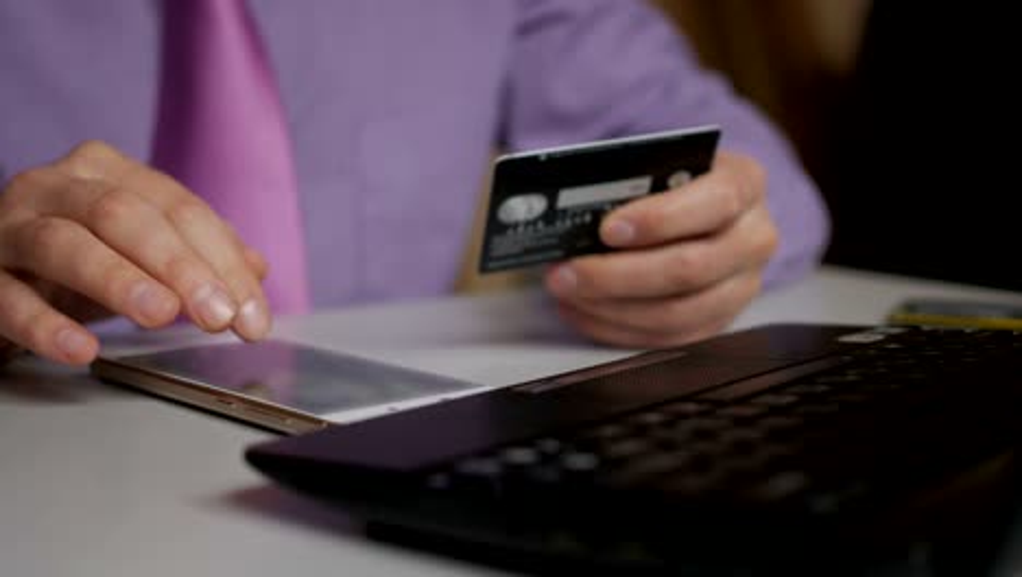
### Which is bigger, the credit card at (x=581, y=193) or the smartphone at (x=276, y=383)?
the smartphone

